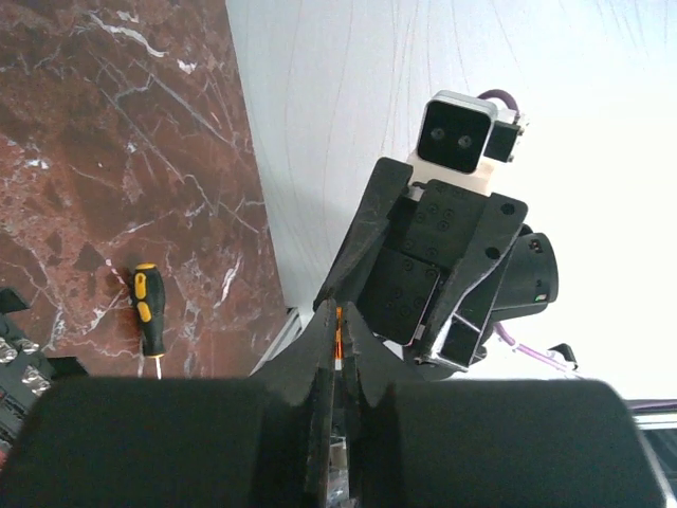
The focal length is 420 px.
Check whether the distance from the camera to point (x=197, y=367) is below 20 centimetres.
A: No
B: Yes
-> A
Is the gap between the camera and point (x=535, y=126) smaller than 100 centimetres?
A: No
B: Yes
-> B
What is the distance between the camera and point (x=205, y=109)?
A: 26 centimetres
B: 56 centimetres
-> B
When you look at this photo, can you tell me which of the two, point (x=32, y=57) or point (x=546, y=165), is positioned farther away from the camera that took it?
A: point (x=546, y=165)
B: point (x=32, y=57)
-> A
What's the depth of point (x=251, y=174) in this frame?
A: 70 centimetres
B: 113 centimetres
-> A
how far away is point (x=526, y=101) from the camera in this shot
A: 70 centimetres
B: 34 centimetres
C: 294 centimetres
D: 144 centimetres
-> A
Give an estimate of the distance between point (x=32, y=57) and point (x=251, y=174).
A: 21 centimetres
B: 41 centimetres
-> B
